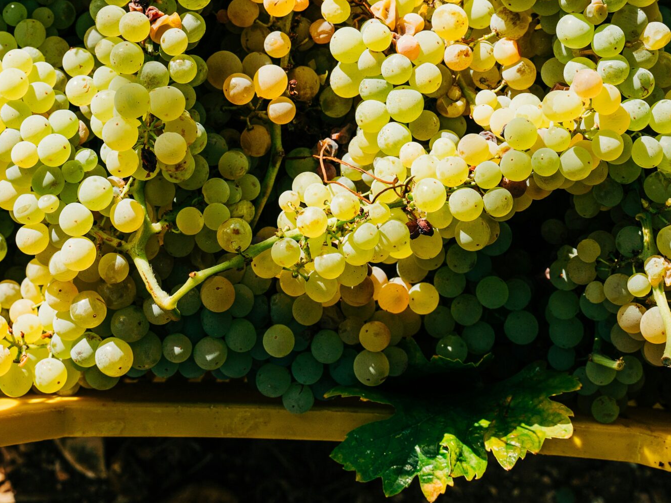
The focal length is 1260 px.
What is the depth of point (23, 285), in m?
0.562
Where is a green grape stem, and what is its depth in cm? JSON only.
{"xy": [195, 276], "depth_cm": 50.8}
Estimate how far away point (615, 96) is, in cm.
52.5
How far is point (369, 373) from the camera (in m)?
0.555
